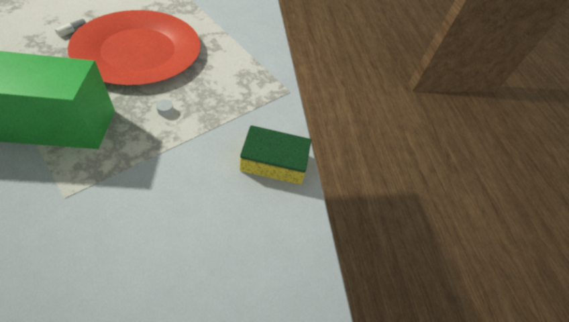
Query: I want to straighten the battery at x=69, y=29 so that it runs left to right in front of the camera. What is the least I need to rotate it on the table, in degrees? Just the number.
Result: 53
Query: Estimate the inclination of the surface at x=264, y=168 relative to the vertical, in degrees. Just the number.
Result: 1
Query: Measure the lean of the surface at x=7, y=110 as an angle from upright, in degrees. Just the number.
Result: 0
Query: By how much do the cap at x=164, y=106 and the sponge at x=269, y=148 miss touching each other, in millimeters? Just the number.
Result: 125
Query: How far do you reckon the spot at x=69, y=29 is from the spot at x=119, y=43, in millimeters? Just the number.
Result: 86
